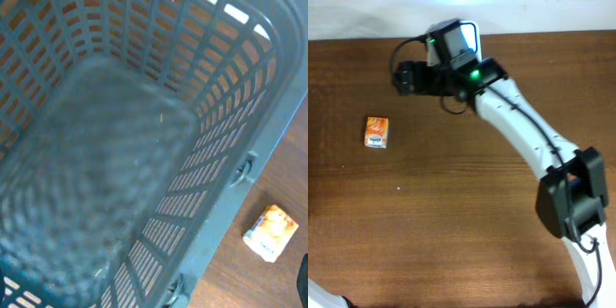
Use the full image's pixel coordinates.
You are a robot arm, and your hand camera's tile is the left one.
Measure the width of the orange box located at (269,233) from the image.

It measures about 0.078 m.

